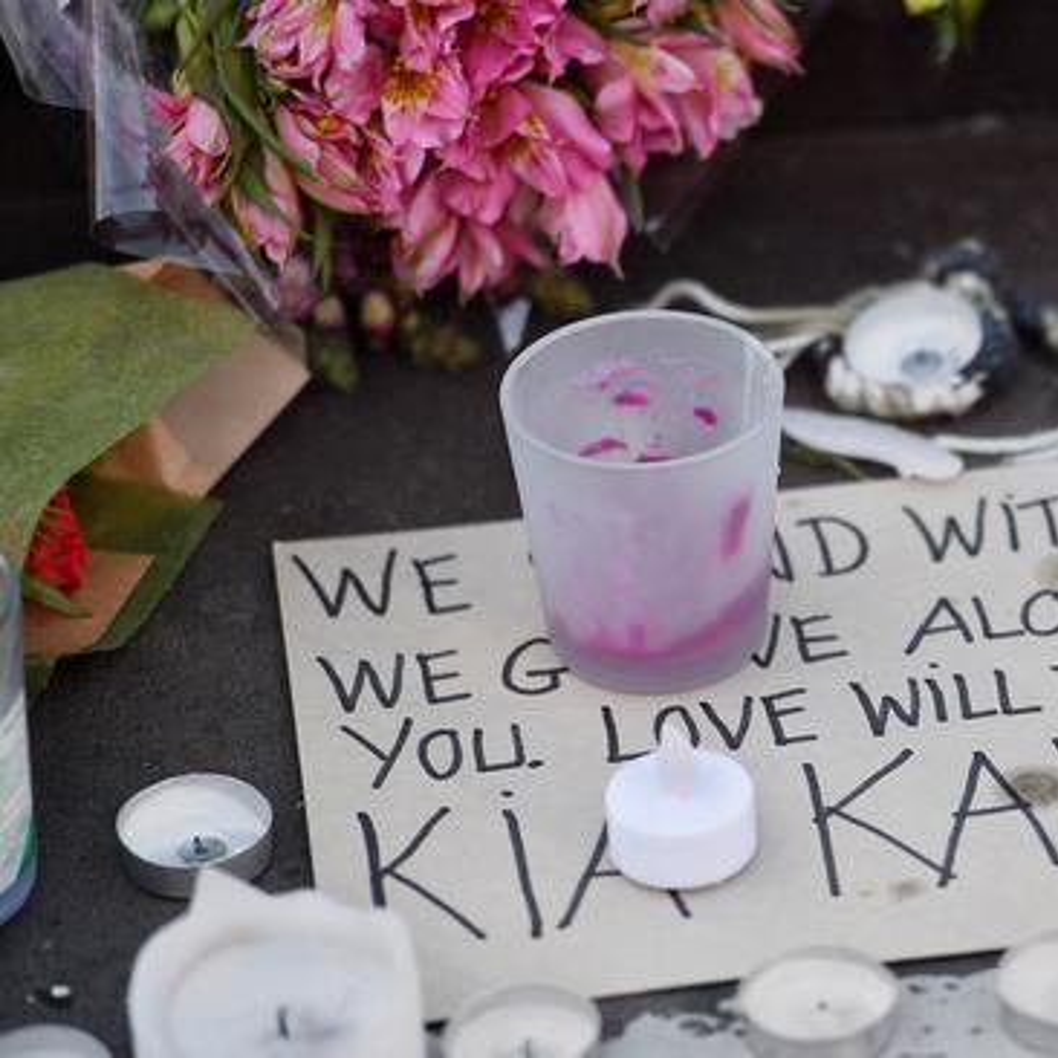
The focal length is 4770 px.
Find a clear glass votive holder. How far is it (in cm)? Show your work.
Location: (648, 492)
Opposite edges: (637, 313), (663, 689)
Size in the image = √((663 - 637)² + (689 - 313)²) = 377 px
Actual size ≈ 9.5 cm
Distance from the camera = focal length × actual size / size in the image = 4770 × 9.5 / 377 = 120.2 cm
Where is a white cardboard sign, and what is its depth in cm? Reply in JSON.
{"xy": [874, 712], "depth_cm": 120.8}
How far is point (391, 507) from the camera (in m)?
1.300
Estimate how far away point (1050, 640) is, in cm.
123.0
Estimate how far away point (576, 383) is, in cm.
122.1
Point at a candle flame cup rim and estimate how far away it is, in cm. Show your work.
Location: (663, 463)
Opposite edges: (498, 397), (784, 385)
Size in the image = √((784 - 498)² + (397 - 385)²) = 286 px
Actual size ≈ 7.2 cm
Distance from the camera = focal length × actual size / size in the image = 4770 × 7.2 / 286 = 120.1 cm
